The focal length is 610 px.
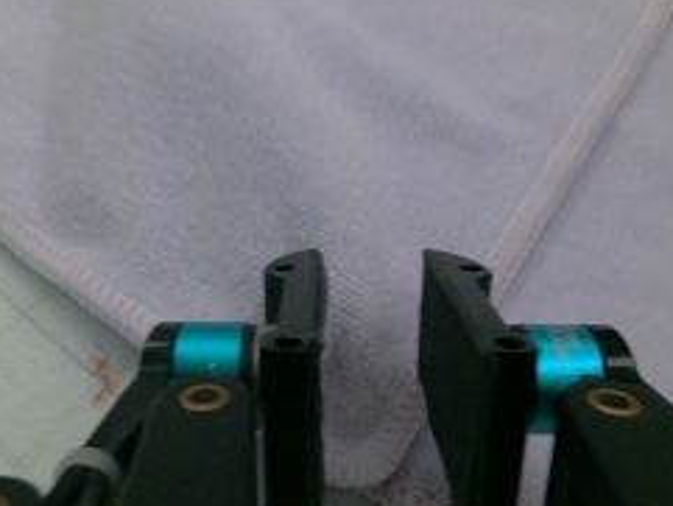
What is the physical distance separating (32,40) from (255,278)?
107 mm

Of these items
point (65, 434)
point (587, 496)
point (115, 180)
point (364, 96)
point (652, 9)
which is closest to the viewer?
point (587, 496)

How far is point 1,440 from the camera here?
0.109 meters

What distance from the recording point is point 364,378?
0.325 ft

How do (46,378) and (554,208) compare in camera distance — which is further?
(554,208)

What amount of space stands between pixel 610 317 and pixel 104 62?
0.137 meters

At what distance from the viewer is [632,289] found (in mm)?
132

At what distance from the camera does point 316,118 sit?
0.481 feet

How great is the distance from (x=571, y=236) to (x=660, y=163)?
0.034 metres

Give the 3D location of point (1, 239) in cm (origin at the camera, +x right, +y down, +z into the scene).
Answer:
(-7.5, -0.3, 13.2)

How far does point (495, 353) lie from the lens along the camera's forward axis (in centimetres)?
7.3

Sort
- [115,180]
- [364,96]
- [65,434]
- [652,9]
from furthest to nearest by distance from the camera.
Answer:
[652,9]
[364,96]
[115,180]
[65,434]

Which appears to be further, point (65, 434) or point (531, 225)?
point (531, 225)

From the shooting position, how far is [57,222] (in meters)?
0.127

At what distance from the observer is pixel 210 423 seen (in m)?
0.064

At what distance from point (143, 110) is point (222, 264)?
53 mm

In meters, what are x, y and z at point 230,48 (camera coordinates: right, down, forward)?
(-0.028, -0.053, 0.159)

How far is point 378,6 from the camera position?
179mm

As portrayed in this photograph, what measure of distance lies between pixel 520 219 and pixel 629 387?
0.215 feet

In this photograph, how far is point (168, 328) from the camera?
0.082 meters

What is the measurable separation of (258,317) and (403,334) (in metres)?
0.026

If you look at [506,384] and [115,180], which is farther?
[115,180]

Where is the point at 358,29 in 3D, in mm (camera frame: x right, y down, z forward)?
(6, -63, 173)
